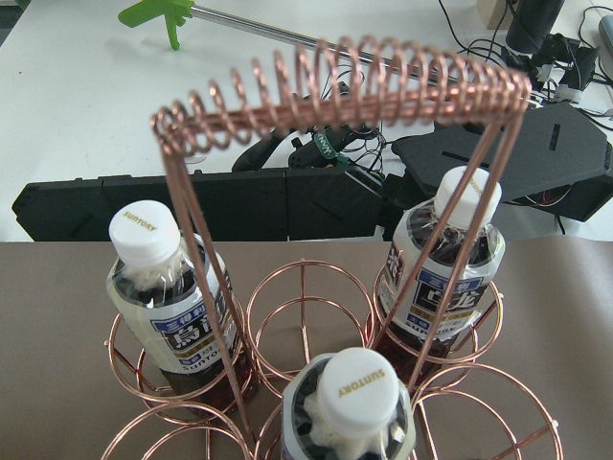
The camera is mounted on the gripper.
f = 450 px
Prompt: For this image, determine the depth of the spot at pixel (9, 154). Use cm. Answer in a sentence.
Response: The distance from the camera to the spot at pixel (9, 154) is 67.6 cm.

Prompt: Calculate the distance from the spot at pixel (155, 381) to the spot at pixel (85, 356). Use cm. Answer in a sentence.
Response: Taking depth into account, the spot at pixel (155, 381) and the spot at pixel (85, 356) are 7.0 cm apart.

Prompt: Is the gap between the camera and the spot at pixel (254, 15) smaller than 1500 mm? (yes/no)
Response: yes

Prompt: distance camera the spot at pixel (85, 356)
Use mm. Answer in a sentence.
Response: The z-distance from the camera to the spot at pixel (85, 356) is 395 mm.

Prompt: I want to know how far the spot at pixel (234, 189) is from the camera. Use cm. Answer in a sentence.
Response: Relative to the camera, the spot at pixel (234, 189) sits at a depth of 46.6 cm.

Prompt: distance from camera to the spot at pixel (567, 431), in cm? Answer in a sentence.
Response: From the lens, the spot at pixel (567, 431) is about 36.3 cm away.

